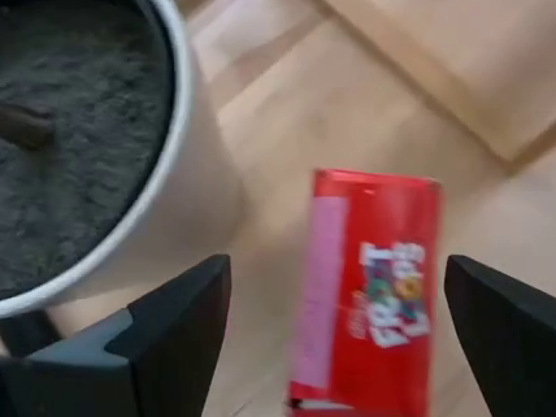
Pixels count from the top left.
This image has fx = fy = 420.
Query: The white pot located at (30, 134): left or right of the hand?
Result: Left
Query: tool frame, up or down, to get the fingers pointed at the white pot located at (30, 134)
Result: Up
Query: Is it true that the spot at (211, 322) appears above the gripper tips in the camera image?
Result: No
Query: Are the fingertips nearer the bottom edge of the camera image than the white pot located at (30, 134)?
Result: Yes
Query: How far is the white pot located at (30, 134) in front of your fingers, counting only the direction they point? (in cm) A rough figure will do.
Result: ~3 cm
